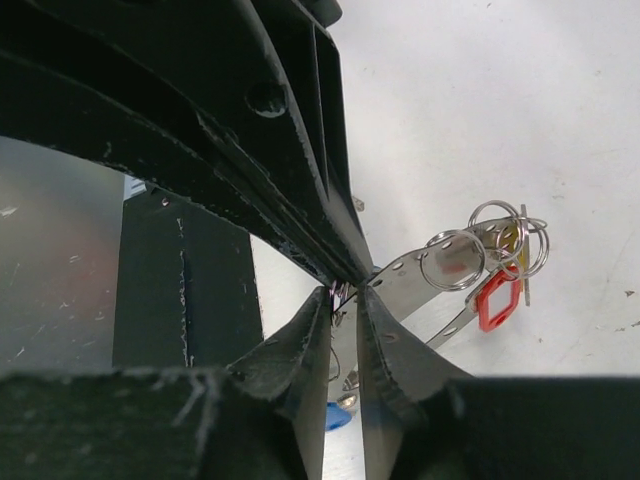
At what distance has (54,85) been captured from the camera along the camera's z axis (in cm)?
7.0

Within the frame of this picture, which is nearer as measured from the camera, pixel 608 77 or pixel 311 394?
pixel 311 394

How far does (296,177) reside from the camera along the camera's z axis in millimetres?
103

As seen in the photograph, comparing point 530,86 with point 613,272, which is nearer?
point 613,272

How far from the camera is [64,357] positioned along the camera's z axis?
0.366 metres

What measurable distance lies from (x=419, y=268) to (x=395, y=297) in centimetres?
1.5

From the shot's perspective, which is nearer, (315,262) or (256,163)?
(256,163)

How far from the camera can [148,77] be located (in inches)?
3.14

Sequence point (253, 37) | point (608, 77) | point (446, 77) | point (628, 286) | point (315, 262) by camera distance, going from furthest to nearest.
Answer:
point (446, 77) > point (608, 77) > point (628, 286) > point (315, 262) > point (253, 37)

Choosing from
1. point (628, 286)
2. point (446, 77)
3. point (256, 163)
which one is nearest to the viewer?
point (256, 163)

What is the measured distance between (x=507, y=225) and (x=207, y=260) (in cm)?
26.5

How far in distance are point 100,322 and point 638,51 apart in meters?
0.487

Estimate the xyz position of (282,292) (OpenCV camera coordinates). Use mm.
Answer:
(-27, 39, 326)

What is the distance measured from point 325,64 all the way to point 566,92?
10.98 inches

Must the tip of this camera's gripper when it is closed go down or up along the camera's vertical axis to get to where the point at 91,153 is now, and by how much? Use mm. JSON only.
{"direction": "up", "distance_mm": 36}

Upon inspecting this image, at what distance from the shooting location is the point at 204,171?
0.322 feet

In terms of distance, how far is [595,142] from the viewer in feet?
0.969

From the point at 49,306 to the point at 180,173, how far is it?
377 mm

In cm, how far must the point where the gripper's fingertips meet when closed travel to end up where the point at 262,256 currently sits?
20.5

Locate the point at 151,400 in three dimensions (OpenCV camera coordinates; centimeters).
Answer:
(-1.2, 1.2, 3.3)

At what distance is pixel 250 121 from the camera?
3.45 inches

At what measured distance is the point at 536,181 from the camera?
0.972 feet

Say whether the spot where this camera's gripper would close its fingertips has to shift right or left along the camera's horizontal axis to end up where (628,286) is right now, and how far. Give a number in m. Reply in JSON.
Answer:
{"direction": "right", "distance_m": 0.174}

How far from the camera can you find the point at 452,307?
27.4 centimetres

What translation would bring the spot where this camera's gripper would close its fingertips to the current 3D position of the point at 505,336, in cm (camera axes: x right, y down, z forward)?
(10.4, 3.9, 10.5)

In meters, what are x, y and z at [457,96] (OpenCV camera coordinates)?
(0.117, -0.122, 0.360)

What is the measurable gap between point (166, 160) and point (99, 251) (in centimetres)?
36.5
